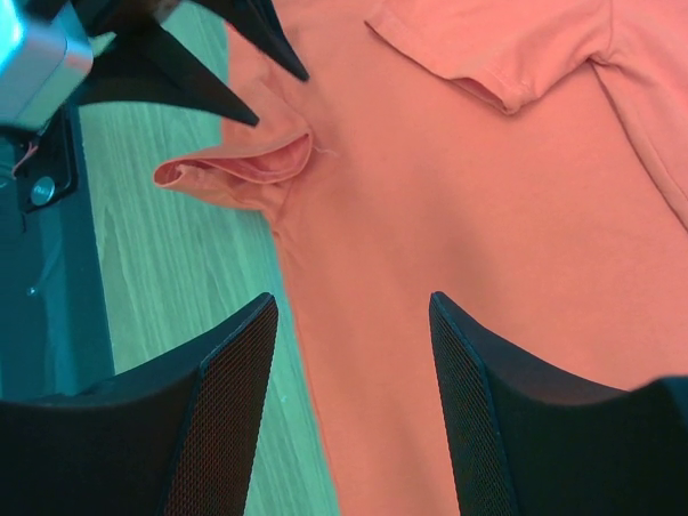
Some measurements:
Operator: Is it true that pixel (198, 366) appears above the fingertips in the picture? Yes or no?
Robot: No
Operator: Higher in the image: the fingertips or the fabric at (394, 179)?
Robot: The fabric at (394, 179)
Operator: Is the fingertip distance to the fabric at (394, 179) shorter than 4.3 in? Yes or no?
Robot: No
